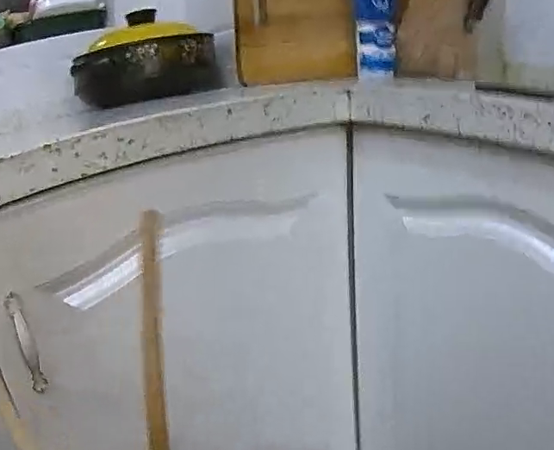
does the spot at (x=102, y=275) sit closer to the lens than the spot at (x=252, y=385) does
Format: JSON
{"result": true}

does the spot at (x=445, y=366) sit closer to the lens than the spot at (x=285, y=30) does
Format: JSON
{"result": true}

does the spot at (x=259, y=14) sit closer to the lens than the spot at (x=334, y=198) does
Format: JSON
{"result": false}

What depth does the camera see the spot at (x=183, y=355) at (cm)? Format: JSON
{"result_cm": 59.1}

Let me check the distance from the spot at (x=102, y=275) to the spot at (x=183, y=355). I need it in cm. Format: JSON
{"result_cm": 14.3}

